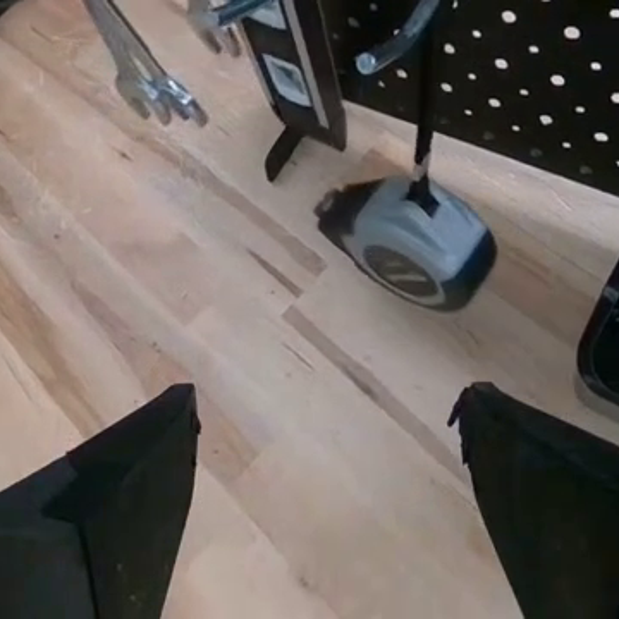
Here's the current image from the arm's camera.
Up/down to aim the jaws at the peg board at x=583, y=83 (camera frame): up
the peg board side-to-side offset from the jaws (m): right: 0.121
